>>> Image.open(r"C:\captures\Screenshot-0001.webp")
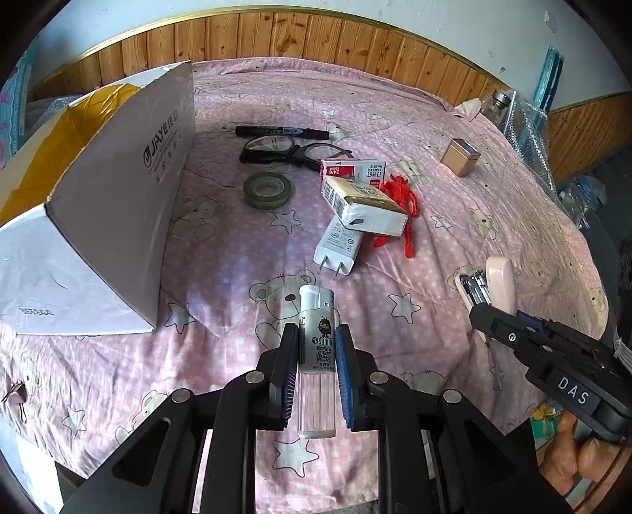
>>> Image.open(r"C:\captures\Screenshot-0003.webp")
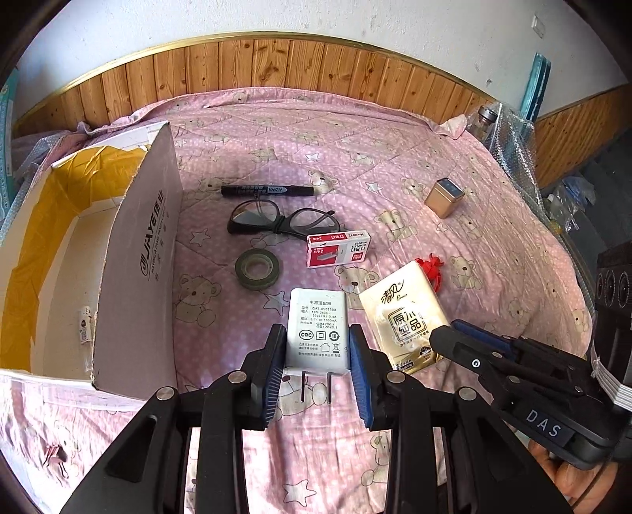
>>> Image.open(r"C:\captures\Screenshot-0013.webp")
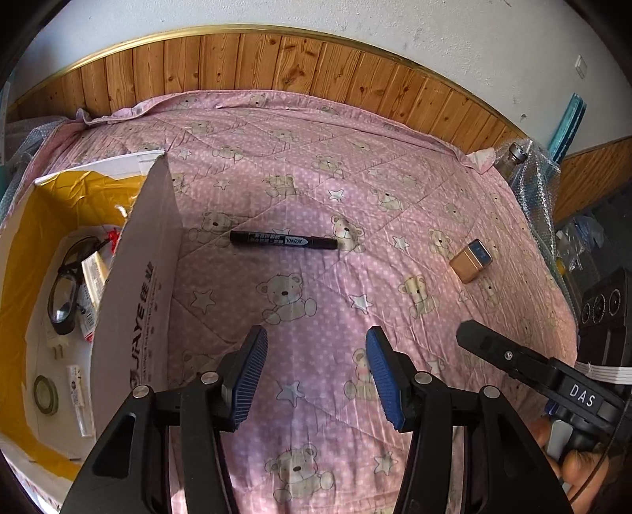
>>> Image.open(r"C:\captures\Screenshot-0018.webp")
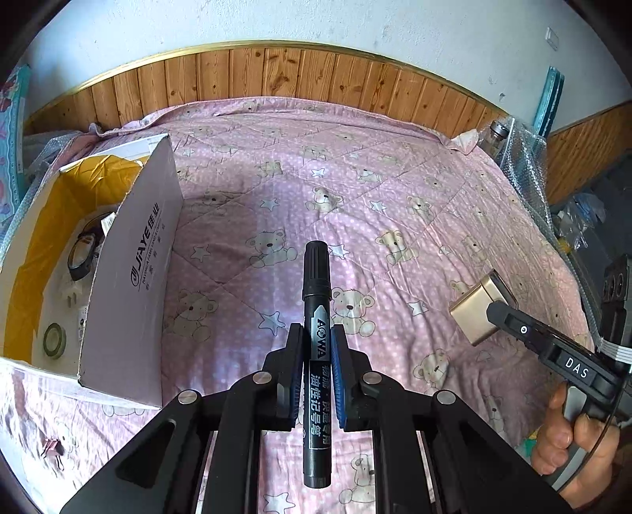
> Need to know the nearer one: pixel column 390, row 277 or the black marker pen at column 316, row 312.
The black marker pen at column 316, row 312.
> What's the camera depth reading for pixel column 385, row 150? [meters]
Around 0.527 m.
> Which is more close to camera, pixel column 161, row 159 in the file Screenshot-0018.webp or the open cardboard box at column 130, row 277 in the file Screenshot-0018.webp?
The open cardboard box at column 130, row 277 in the file Screenshot-0018.webp.
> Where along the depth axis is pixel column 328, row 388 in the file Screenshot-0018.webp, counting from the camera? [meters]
Around 0.104 m.
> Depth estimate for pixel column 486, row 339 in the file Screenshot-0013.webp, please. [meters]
Around 0.117 m.
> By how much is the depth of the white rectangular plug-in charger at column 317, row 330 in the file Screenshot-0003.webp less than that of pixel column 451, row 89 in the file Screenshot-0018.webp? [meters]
0.407 m.
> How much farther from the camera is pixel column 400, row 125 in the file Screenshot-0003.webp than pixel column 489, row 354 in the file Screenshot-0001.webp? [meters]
0.449 m.
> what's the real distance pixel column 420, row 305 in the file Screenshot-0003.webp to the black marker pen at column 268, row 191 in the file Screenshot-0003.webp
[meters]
Around 0.259 m.
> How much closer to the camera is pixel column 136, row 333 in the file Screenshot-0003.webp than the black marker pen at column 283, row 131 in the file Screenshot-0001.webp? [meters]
0.172 m.
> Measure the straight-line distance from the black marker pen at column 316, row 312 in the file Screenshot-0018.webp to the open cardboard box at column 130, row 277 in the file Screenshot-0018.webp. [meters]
Around 0.161 m.
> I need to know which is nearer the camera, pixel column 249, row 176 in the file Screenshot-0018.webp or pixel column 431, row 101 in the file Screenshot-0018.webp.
Pixel column 249, row 176 in the file Screenshot-0018.webp.
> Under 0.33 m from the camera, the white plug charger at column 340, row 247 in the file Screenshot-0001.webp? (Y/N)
Y.
